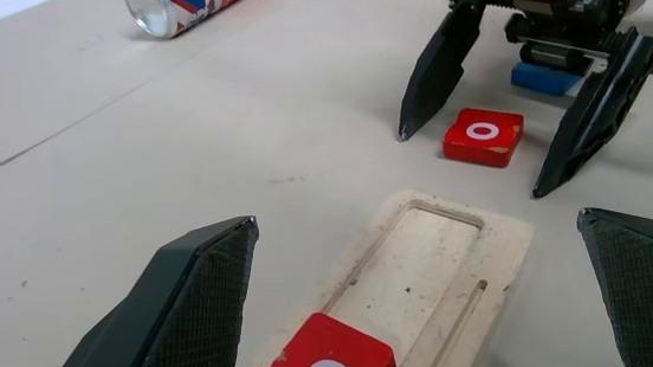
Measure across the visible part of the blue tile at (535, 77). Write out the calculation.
Actual size ≈ 3.1 cm
Edges: (512, 72), (571, 87)
Size in pixels = √((571 − 512)² + (87 − 72)²) = 61 px
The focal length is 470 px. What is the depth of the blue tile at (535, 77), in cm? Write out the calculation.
Distance = focal length × actual size ÷ size in pixels = 470 × 3.1 ÷ 61 = 23.9 cm
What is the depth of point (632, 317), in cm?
8.3
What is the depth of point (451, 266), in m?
0.165
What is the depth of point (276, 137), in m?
0.248
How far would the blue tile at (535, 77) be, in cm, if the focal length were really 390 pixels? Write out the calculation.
Distance = focal length × actual size ÷ size in pixels = 390 × 3.1 ÷ 61 = 19.8 cm
